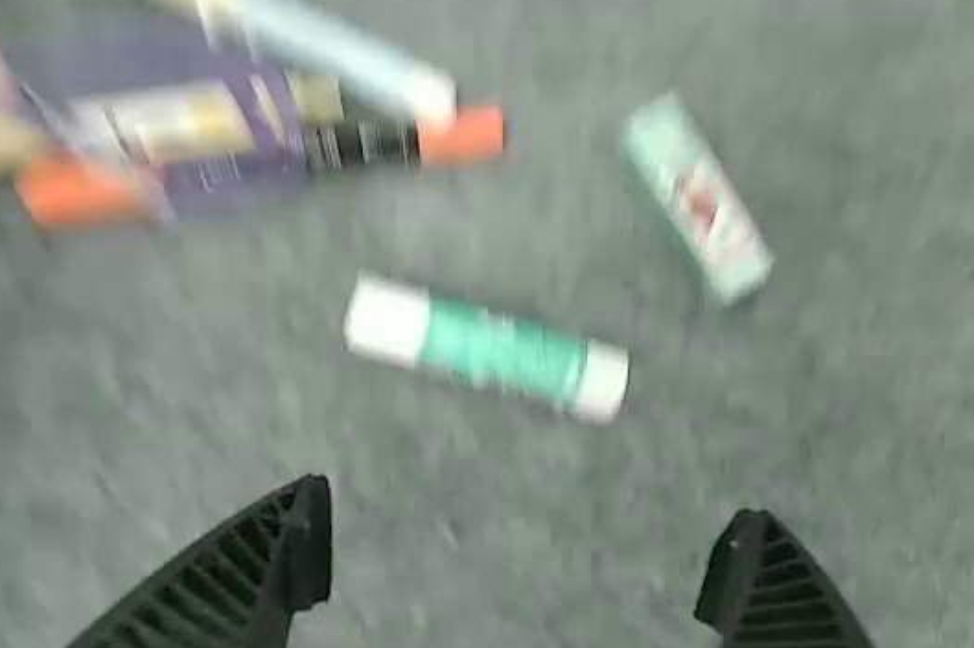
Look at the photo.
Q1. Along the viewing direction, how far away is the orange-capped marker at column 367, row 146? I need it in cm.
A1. Around 24.6 centimetres.

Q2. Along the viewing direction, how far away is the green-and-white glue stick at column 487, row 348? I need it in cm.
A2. Around 23.5 centimetres.

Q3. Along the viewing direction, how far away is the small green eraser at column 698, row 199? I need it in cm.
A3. Around 23.9 centimetres.

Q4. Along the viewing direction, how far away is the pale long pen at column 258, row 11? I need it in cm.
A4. Around 24.2 centimetres.

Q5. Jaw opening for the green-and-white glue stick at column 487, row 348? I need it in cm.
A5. My estimate is 2.3 centimetres.

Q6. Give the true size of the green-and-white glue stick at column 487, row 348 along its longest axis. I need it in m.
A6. Roughly 0.082 metres at its longest.

